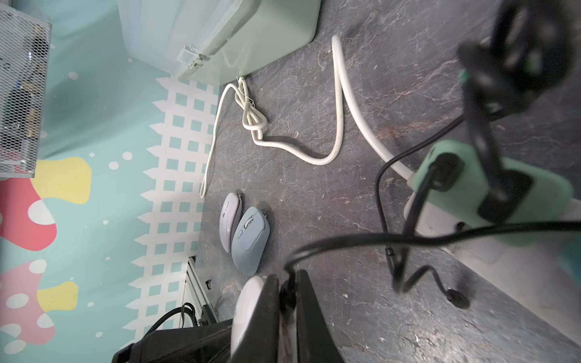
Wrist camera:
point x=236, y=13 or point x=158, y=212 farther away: point x=158, y=212
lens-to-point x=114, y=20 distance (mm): 496
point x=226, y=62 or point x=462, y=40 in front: point x=462, y=40
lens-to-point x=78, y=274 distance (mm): 508
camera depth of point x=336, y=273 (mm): 211
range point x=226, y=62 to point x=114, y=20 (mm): 376
